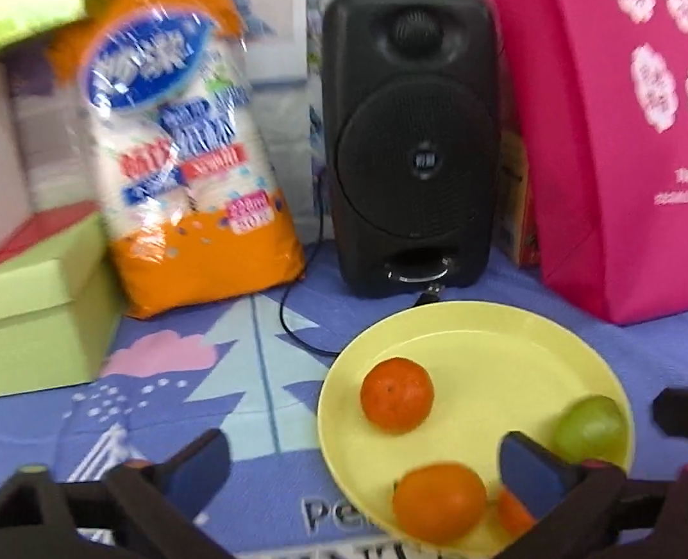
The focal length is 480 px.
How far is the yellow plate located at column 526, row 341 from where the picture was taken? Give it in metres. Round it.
0.31
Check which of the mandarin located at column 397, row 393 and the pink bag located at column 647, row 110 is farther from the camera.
pink bag
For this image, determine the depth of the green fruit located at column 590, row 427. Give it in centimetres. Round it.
22
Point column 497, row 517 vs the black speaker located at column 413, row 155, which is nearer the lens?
point column 497, row 517
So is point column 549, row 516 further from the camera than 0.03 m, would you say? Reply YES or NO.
YES.
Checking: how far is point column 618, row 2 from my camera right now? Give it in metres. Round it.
0.29
